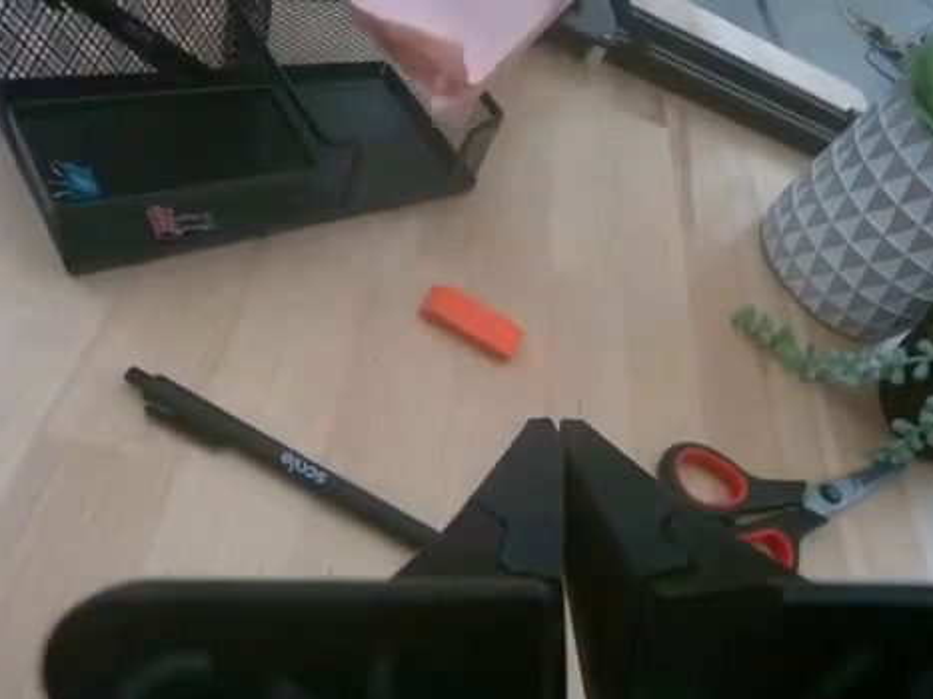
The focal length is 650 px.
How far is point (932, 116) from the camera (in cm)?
35.6
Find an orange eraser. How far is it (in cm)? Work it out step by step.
Position in the image: (452, 310)
Edge pixels: (429, 297), (517, 344)
Size in the image = sqrt((517 - 429)^2 + (344 - 297)^2) = 100 px
True size ≈ 4.8 cm
Distance = focal length * true size / size in the image = 650 * 4.8 / 100 = 31.2 cm
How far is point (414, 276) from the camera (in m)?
0.321
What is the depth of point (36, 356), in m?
0.231
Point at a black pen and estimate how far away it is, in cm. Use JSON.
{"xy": [178, 408], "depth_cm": 23.3}
